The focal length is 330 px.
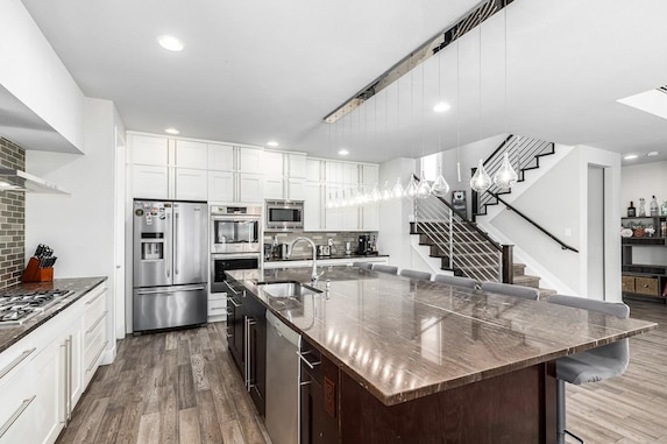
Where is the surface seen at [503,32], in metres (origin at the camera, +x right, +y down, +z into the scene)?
(1.15, -1.28, 2.30)

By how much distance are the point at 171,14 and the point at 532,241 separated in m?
5.90

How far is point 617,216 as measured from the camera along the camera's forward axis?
578cm

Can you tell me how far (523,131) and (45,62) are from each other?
505 cm

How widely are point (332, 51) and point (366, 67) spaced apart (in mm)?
356

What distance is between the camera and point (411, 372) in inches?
42.5

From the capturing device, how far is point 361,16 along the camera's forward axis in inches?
82.9

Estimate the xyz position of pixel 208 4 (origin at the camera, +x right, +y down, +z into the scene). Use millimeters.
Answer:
(-740, -1285, 1975)

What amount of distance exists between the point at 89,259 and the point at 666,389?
5.35 m

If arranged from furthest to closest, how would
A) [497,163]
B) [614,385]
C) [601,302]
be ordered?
[497,163]
[614,385]
[601,302]

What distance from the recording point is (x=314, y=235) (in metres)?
6.16

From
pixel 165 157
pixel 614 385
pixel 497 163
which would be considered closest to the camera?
pixel 614 385

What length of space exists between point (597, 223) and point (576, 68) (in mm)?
4344

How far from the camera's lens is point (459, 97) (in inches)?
133

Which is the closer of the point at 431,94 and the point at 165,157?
the point at 431,94

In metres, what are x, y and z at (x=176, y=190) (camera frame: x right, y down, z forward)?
(-2.21, -0.44, 4.59)

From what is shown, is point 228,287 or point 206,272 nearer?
point 228,287

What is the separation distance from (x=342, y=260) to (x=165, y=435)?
12.8 feet

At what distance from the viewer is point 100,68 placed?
2.70 m

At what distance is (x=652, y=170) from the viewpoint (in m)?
6.53

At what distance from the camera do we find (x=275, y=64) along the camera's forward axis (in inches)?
105

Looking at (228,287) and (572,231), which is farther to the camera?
(572,231)

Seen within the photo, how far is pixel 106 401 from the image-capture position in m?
2.51
